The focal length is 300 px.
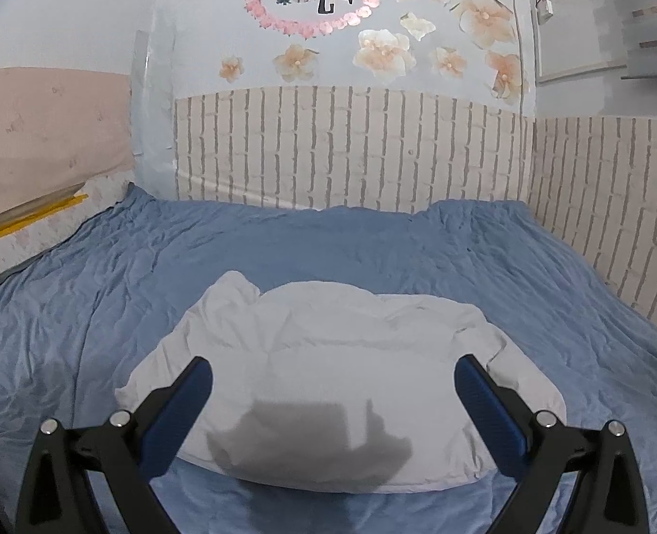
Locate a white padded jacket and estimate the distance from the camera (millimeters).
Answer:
(331, 377), 288 millimeters

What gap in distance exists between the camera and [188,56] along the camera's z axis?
1.11m

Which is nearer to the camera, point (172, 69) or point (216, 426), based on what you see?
point (216, 426)

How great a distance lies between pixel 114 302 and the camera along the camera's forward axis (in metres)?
0.53

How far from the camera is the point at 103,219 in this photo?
3.357ft

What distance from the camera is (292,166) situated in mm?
1301

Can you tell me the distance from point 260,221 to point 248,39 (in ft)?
3.05

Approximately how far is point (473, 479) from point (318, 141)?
4.307 ft

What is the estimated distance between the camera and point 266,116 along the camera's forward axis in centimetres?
122.2

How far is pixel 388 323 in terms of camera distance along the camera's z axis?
16.33 inches

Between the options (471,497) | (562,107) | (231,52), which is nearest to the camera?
(471,497)

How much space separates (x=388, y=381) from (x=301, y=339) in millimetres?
111

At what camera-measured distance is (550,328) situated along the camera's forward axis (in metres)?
0.53

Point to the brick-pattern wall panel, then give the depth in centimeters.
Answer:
[355,146], 125.6 centimeters

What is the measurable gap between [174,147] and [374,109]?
998 mm

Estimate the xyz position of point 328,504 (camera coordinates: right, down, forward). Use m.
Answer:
(-0.002, 0.246, 0.236)

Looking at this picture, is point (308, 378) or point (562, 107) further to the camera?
point (562, 107)

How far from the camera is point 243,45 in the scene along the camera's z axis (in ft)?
3.58

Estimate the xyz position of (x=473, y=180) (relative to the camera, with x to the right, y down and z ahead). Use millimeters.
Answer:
(695, -422, 1270)

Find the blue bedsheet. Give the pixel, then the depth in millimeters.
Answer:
[91, 301], 521 millimeters
